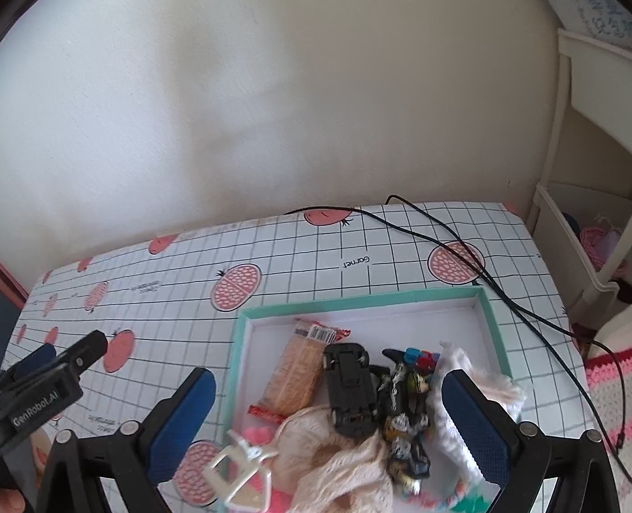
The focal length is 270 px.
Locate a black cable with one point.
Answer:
(468, 261)

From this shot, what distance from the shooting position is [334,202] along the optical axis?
0.447m

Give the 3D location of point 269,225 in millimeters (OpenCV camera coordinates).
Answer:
(-64, -44, 377)

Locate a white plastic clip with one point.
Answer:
[239, 472]

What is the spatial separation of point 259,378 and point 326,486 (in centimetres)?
12.6

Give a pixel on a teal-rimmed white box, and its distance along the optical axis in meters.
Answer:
(239, 346), 0.231 meters

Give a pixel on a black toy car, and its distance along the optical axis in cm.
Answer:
(348, 388), 17.7 cm

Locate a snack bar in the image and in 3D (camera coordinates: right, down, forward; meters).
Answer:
(297, 372), at (-0.015, 0.091, 0.201)

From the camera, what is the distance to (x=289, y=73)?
0.302 meters

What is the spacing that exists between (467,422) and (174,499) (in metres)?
0.262

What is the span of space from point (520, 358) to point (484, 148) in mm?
307

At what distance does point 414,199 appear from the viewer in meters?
0.421

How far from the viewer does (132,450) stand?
47mm

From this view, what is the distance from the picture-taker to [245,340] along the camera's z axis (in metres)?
0.247

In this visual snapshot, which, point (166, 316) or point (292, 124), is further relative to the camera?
point (292, 124)

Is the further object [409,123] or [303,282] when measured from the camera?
[409,123]

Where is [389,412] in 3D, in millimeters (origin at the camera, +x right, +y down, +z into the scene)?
(49, 102, 155)

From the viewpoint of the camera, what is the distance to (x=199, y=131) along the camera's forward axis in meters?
0.367

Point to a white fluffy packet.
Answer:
(482,386)

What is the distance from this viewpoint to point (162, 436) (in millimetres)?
58

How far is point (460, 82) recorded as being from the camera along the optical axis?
10.79 inches

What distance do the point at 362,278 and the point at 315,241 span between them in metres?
0.084
